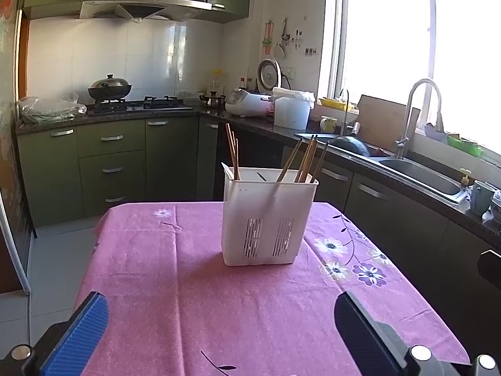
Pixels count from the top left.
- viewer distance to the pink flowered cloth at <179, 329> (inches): 13.4
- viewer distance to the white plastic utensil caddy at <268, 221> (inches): 17.0
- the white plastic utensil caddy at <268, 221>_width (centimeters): 13.9
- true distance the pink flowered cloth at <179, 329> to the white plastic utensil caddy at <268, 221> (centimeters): 21.2
